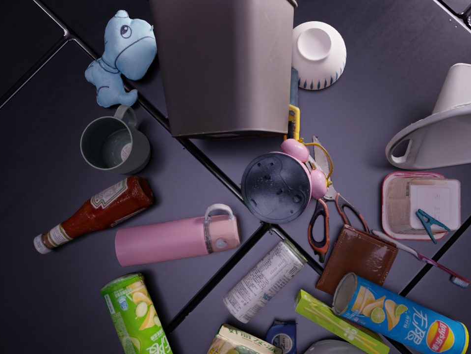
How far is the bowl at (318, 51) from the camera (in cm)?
77.8
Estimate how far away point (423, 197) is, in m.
0.666
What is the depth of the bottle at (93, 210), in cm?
76.1
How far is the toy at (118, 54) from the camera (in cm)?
78.9
